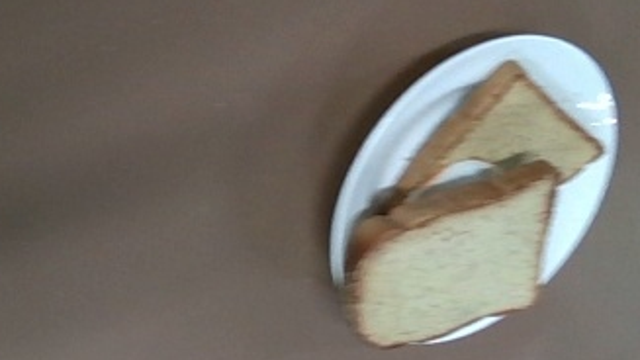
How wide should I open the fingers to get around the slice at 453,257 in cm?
14
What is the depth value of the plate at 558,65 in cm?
47
